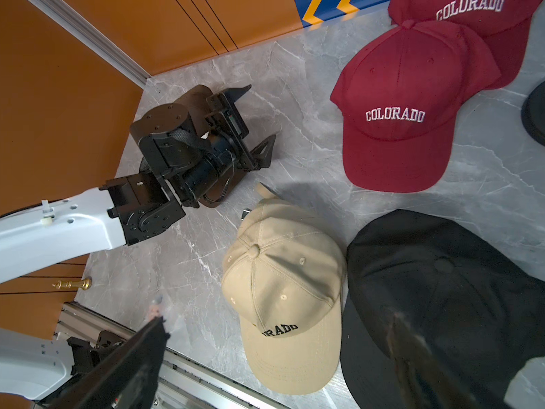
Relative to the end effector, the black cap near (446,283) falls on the right.
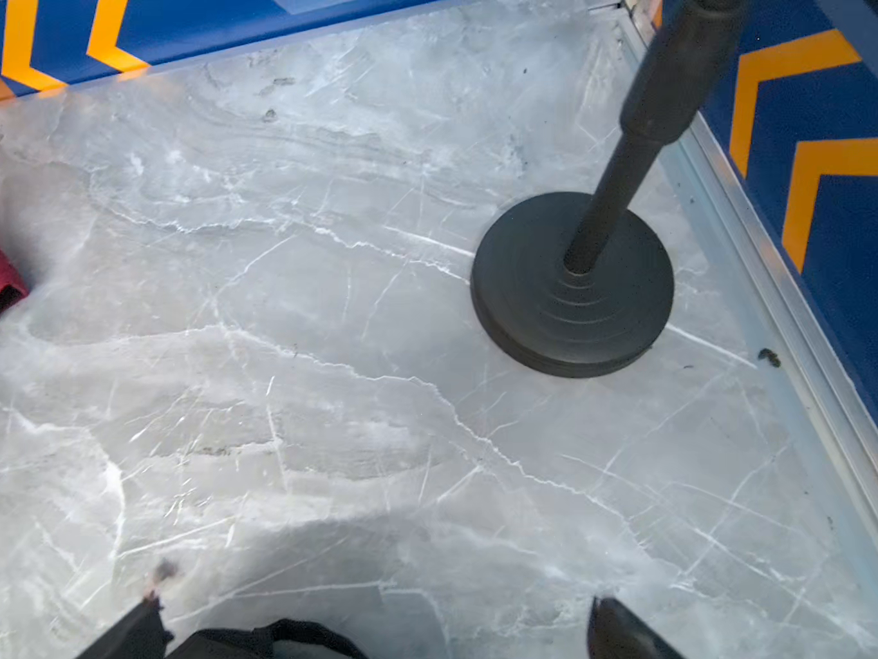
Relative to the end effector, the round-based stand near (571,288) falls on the right.
